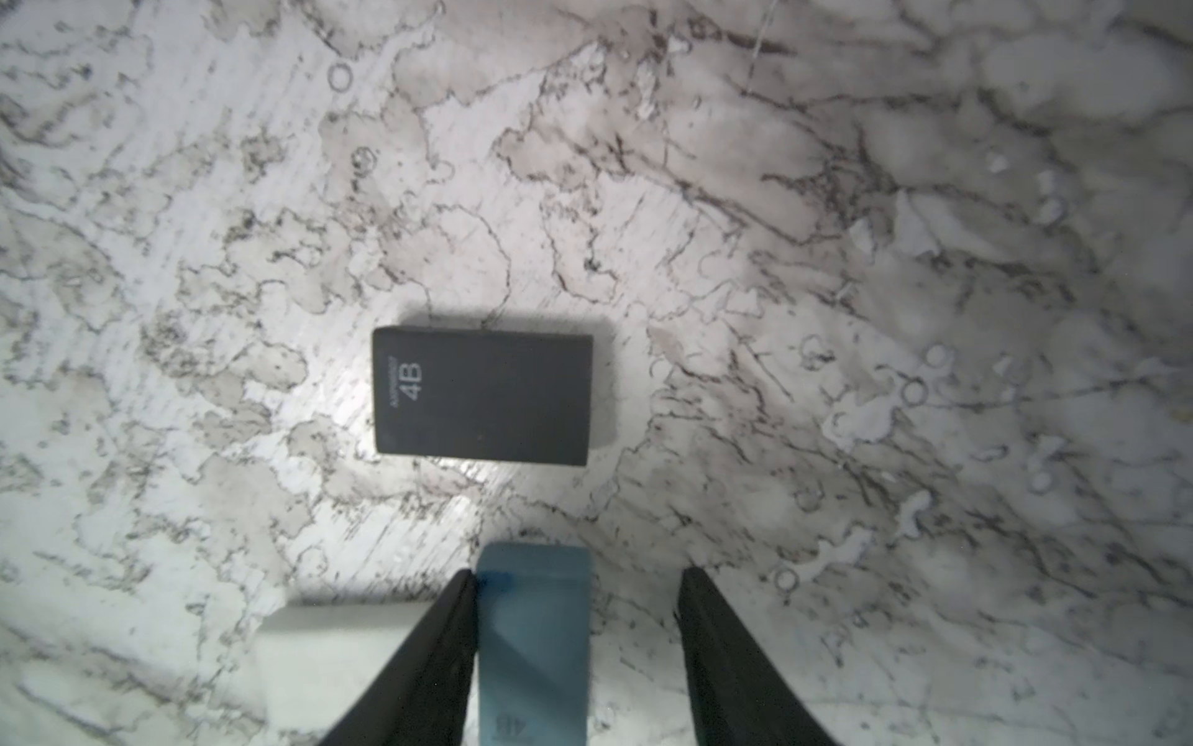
### If this shot were displayed unmirrored, unlike a selfie preview, is the blue eraser at [535, 632] on the left or right of the white eraser at [335, 652]?
Right

### If the camera swivels sideways, in which direction, right or left, does the white eraser at [335, 652] get centred before it is lost?
Left

